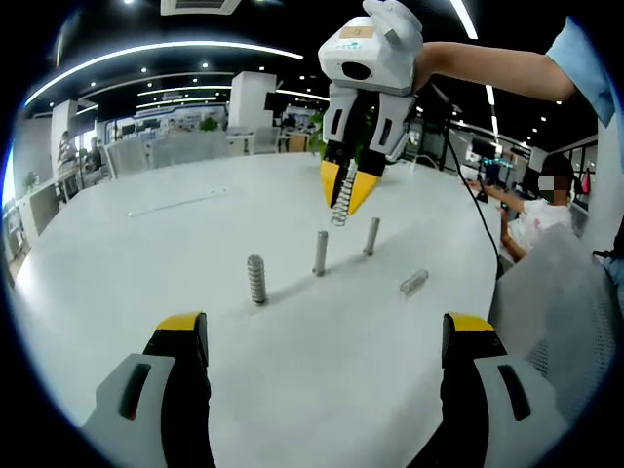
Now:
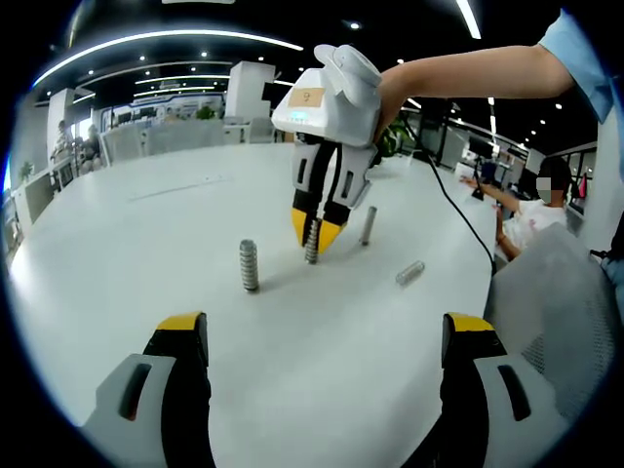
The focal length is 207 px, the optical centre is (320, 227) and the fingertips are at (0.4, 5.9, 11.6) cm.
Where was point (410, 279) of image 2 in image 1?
[414, 288]
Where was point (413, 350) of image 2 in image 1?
[416, 358]
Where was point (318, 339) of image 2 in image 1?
[323, 349]
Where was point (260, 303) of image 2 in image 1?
[268, 315]
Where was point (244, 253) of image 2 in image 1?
[251, 268]
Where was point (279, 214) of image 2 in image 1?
[286, 227]
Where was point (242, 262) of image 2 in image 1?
[250, 277]
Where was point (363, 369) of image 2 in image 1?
[366, 377]
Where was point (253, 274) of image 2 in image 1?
[261, 287]
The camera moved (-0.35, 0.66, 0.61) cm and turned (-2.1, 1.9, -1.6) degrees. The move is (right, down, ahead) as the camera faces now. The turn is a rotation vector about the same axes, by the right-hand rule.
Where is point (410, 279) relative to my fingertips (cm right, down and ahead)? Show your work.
Same point in image 1: (414, 288)
Lens distortion: small
With the camera's turn undone = (414, 288) rotated by (2.1, -1.9, 1.6) degrees = (403, 281)
Parallax in x = 403 - 410 = -7 px, too small to triangulate
Depth: about 23.9 cm
Right of the camera: about 11.3 cm
Down from the camera: about 6.6 cm
From the fingertips = (right, down, depth) - fingertips = (11.3, 6.6, 23.9) - (0.4, 5.9, 11.6) = (10.9, 0.7, 12.3) cm
Would the fingertips close on that exact spot? no
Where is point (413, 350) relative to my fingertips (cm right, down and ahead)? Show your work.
Same point in image 1: (416, 358)
Lens distortion: too large to triangulate
Depth: about 15.1 cm
Right of the camera: about 8.5 cm
Down from the camera: about 11.3 cm
From the fingertips = (right, down, depth) - fingertips = (8.5, 11.3, 15.1) - (0.4, 5.9, 11.6) = (8.1, 5.4, 3.5) cm
Would the fingertips close on that exact spot? no
